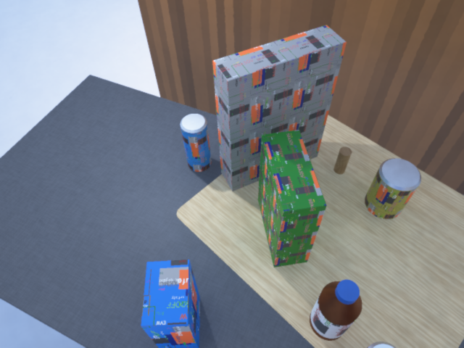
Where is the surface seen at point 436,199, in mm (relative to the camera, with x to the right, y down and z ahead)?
(422, 52, 765)

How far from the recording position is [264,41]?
1.043 meters

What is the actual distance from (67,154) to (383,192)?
0.691 metres

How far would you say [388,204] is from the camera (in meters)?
0.695

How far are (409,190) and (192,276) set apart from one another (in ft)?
1.331

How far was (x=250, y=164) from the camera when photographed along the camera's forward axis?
2.429 feet

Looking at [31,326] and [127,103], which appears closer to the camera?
[127,103]

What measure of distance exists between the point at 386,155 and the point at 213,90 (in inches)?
25.95

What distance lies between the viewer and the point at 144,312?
48.6 cm

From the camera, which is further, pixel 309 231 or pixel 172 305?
pixel 309 231

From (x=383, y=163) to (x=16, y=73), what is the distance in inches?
85.21

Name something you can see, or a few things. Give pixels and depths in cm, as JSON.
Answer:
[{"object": "bottle", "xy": [336, 309], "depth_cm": 51.7}]

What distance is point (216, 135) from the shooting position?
88.7 centimetres

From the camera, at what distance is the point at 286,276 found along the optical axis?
67.4cm

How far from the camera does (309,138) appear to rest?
76.6cm

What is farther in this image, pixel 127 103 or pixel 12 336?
pixel 12 336

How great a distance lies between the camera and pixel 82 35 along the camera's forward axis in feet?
7.660

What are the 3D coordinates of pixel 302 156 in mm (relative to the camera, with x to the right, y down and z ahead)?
(111, -27, 582)
